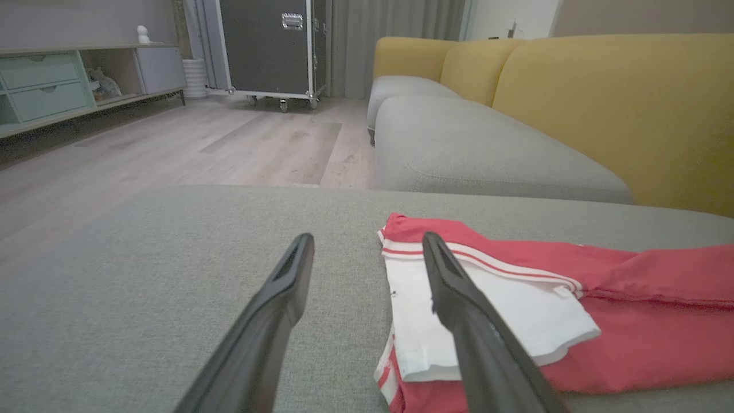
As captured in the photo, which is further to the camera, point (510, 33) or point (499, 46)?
point (510, 33)

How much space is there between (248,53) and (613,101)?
2.394 m

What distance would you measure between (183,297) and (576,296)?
0.968 ft

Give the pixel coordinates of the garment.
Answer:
[516,321]

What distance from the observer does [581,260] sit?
0.802 ft

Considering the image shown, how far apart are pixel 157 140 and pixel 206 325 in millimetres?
1912

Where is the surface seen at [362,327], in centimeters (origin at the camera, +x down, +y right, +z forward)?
(7.8, -0.3, 20.1)

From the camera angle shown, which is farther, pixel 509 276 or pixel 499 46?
pixel 499 46

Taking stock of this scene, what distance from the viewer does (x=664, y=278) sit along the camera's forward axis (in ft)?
0.679

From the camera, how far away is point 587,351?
17.3 cm

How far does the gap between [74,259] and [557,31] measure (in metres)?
2.042

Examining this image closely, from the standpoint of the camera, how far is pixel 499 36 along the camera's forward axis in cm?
209.3

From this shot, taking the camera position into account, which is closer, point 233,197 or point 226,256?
point 226,256

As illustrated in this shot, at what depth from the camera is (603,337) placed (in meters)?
0.182

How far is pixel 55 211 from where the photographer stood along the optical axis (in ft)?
3.102

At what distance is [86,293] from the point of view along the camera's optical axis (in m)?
0.218

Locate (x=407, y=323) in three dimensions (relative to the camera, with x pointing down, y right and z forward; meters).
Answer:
(0.069, 0.026, 0.183)

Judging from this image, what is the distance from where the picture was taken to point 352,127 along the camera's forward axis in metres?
2.162
